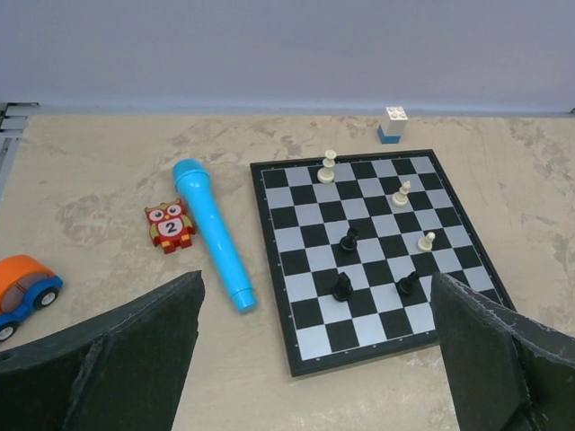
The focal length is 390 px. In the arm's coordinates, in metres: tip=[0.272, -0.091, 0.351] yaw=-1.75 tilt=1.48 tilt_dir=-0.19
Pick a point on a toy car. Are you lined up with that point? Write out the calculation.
Toy car: at (18, 287)
Going straight down, the gripper lands at: (275, 425)
Gap right in the picture ≈ -0.286 m
Gap up in the picture ≈ 0.114 m
Picture right, in the arm's axes = (cos(yaw), sin(yaw)) = (cos(-1.75), sin(-1.75)) = (-0.178, -0.984)
Picture up, in the arm's axes = (-sin(yaw), cos(yaw)) = (0.984, -0.178)
Move = gap right × picture right + gap up × picture up = -0.286 × (-0.178, -0.984) + 0.114 × (0.984, -0.178) = (0.163, 0.261) m
Goal = tip + move = (0.272, -0.091) + (0.163, 0.261) = (0.435, 0.170) m
Length of the move = √(0.163² + 0.261²) = 0.308 m
Lined up (within 0.02 m)? 0.308 ≥ 0.02, so no
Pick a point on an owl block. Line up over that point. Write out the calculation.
Owl block: at (171, 226)
Going straight down, the gripper lands at: (275, 425)
Gap right in the picture ≈ -0.160 m
Gap up in the picture ≈ 0.224 m
Picture right, in the arm's axes = (cos(yaw), sin(yaw)) = (cos(-1.75), sin(-1.75)) = (-0.178, -0.984)
Picture up, in the arm's axes = (-sin(yaw), cos(yaw)) = (0.984, -0.178)
Move = gap right × picture right + gap up × picture up = -0.160 × (-0.178, -0.984) + 0.224 × (0.984, -0.178) = (0.249, 0.118) m
Goal = tip + move = (0.272, -0.091) + (0.249, 0.118) = (0.521, 0.027) m
Length of the move = √(0.249² + 0.118²) = 0.276 m
Lined up before moving (within 0.02 m)? 0.276 ≥ 0.02, so no
